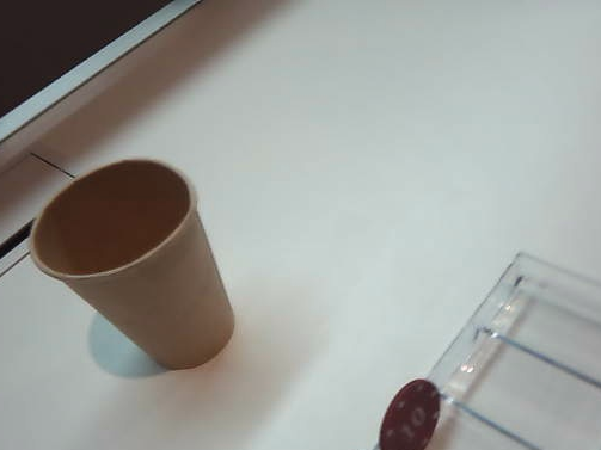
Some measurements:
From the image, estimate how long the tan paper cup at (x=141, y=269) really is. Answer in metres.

Around 0.106m, longest side.

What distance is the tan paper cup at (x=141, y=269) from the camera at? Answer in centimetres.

That's 21.9cm.

